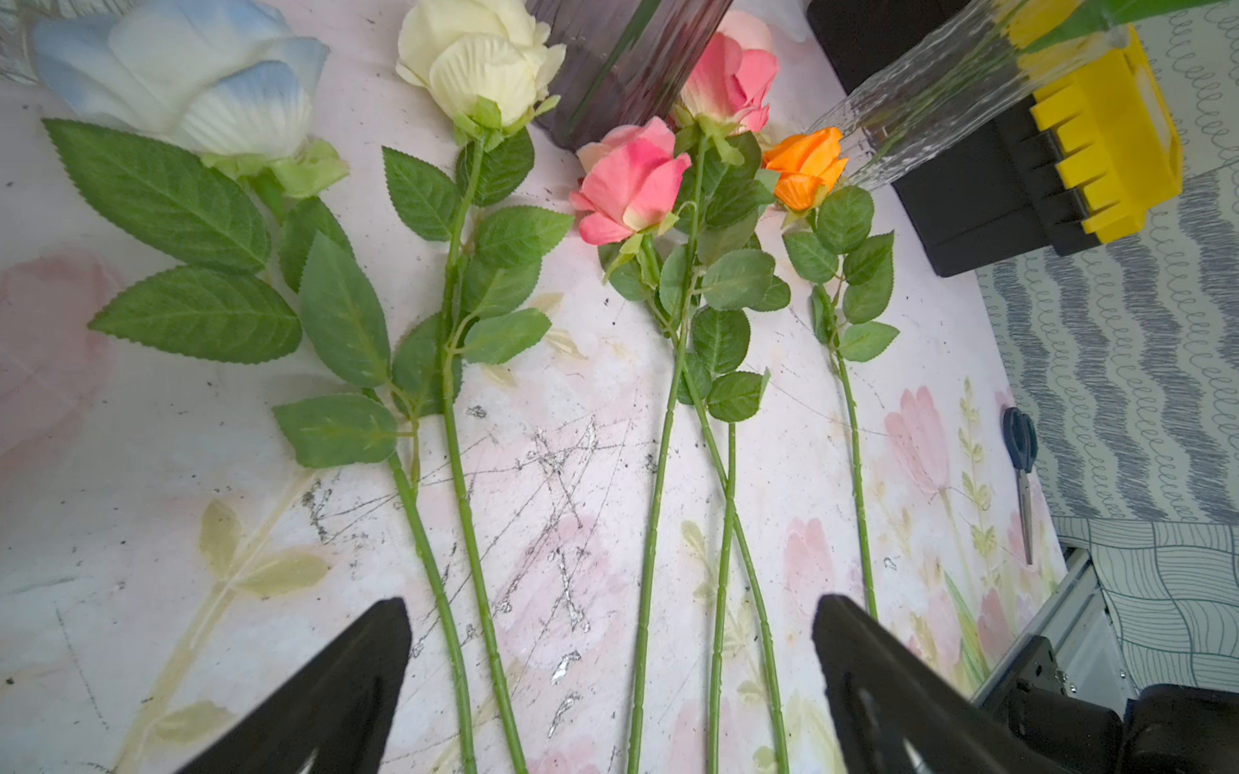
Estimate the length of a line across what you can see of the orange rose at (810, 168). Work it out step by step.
Real size ≈ 5.3 cm
Endpoints: (795, 136), (824, 199)
Size in the image = sqrt((824 - 795)^2 + (199 - 136)^2) = 69 px
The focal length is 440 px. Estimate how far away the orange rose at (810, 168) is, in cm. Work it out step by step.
Distance = focal length * real size / size in the image = 440 * 5.3 / 69 = 33.8 cm
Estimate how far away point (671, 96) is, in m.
0.256
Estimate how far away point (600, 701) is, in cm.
22.8
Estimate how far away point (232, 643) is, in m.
0.164
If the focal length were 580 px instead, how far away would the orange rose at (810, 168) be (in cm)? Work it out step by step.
Distance = focal length * real size / size in the image = 580 * 5.3 / 69 = 44.6 cm
